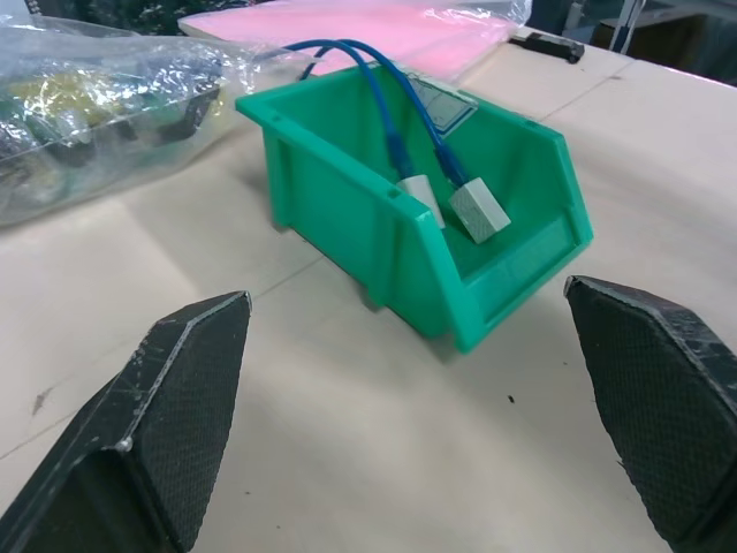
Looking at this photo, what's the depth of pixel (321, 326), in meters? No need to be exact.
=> About 0.24 m
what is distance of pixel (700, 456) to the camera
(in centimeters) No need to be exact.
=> About 6 cm
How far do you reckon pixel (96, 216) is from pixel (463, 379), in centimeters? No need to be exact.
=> About 26 cm
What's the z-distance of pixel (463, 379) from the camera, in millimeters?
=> About 216 mm
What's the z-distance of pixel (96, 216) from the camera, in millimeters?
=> About 299 mm
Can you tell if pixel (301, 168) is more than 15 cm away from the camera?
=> Yes
